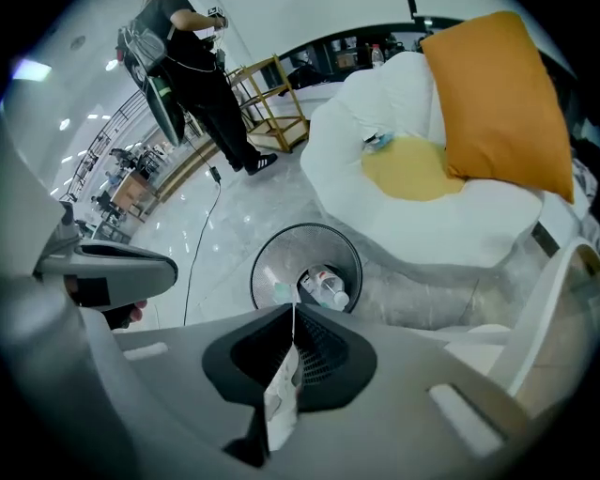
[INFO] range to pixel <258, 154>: 100 centimeters
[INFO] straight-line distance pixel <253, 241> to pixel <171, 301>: 74 centimeters
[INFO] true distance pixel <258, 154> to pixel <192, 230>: 81 centimeters
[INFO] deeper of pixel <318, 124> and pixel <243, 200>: pixel <243, 200>
